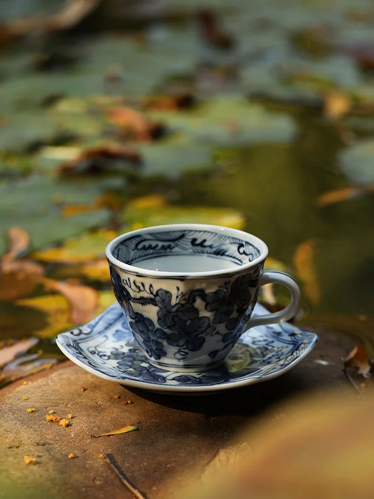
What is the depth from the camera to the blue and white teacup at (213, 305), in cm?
78.6
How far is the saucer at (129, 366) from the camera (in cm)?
80.4
